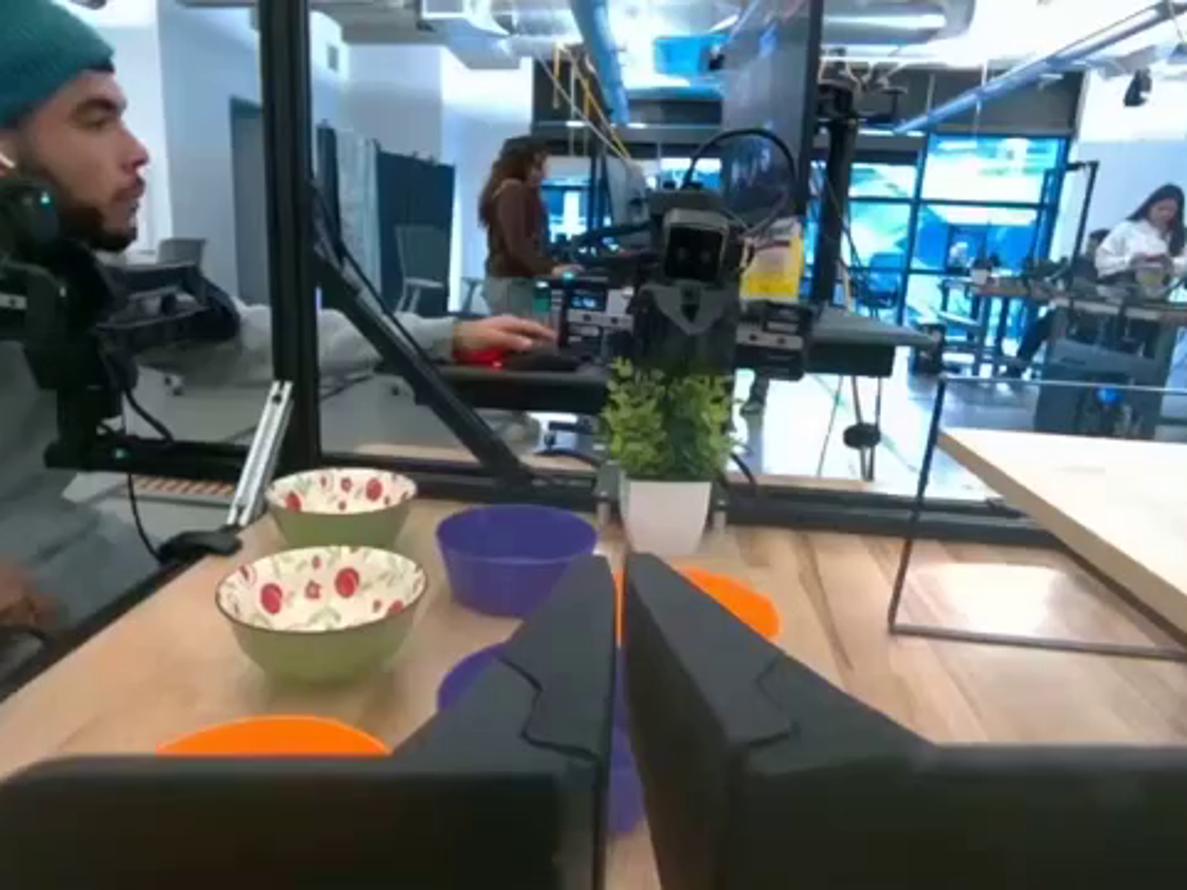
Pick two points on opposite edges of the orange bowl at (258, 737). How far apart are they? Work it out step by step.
Actual span ≈ 7.6 cm
Edges: (189, 735), (369, 735)
Span in the image = 369 - 189 = 180 px
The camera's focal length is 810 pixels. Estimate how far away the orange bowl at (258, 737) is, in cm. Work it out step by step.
Depth = focal length × actual span / span in the image = 810 × 7.6 / 180 = 34.2 cm
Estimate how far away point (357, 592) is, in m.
0.514
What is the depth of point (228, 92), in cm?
441.3
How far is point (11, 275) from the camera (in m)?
0.581
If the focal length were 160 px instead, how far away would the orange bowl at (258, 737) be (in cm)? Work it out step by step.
Depth = focal length × actual span / span in the image = 160 × 7.6 / 180 = 6.8 cm
